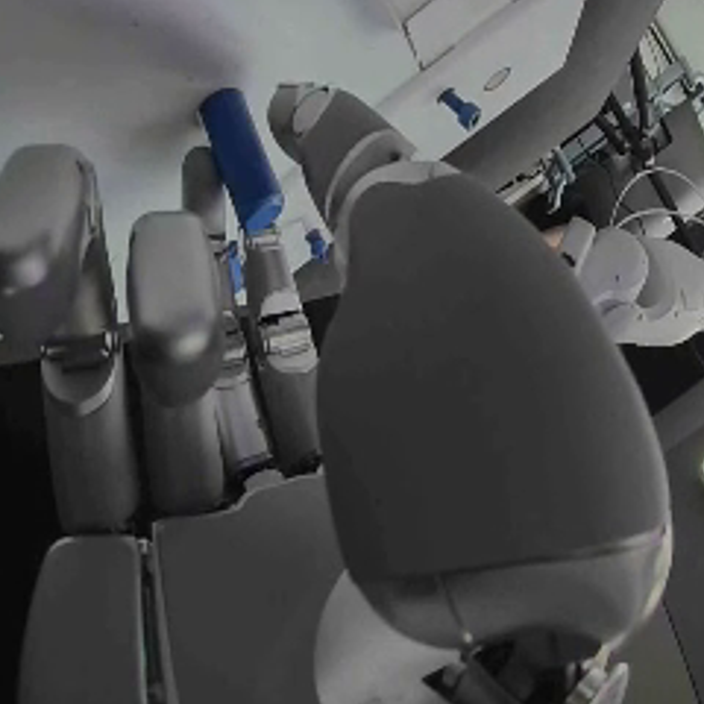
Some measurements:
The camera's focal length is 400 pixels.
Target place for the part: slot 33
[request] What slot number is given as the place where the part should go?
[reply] The part should go in slot 33.
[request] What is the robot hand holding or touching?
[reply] a blue cylinder
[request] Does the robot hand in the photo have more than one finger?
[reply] Yes, the robot hand has several fingers.
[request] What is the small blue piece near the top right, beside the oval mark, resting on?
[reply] a white surface
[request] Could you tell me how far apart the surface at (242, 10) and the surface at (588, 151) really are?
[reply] 156.6 cm
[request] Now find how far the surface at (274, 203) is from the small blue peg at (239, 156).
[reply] 1.7 cm
